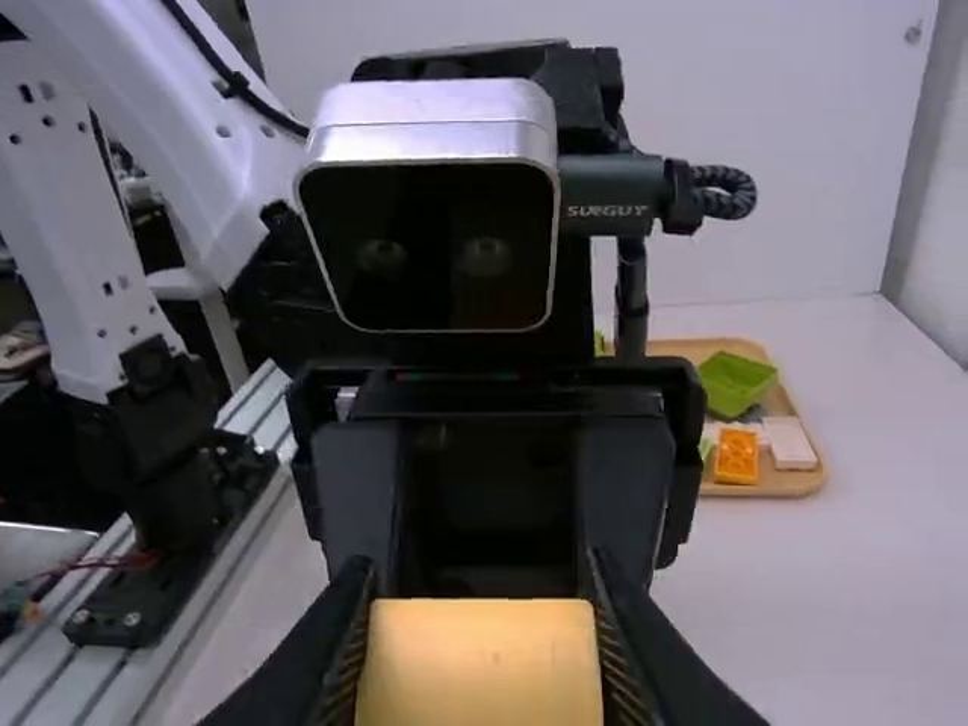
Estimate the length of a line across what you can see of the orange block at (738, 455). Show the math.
Physical size: about 3.3 cm
Endpoints: (715, 454), (756, 457)
Size in pixels = sqrt((756 - 715)^2 + (457 - 454)^2) = 41 px
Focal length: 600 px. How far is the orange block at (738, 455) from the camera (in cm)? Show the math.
Distance from the camera = focal length * physical size / size in pixels = 600 * 3.3 / 41 = 48.3 cm
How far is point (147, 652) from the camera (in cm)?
39.4
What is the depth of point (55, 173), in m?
0.311
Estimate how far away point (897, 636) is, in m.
0.374
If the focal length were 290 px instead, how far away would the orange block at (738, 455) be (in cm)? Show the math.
Distance from the camera = focal length * physical size / size in pixels = 290 * 3.3 / 41 = 23.3 cm
